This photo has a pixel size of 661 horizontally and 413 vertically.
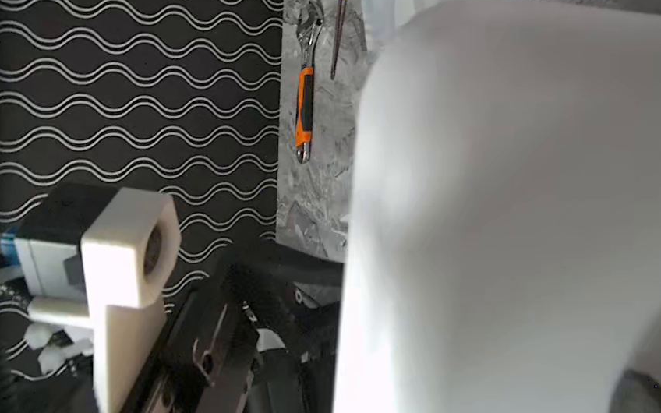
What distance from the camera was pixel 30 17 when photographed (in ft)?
2.170

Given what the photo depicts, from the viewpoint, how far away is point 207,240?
0.838m

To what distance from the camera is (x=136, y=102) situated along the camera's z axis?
0.745m

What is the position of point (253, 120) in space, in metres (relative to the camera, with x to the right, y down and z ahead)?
(-0.121, -0.131, 0.829)

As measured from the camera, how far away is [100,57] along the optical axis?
0.710 metres

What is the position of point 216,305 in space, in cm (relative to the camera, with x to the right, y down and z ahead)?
(-5.5, 4.2, 27.0)

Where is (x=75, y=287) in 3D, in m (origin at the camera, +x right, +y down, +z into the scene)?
(-0.095, 0.026, 0.211)

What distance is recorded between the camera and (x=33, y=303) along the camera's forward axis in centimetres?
21.5

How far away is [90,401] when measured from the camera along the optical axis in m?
0.104

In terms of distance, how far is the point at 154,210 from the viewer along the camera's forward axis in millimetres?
222

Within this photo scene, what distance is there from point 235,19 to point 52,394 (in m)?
0.756

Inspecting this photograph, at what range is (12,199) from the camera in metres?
0.700

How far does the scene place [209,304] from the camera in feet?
0.874

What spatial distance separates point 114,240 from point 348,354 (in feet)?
0.394
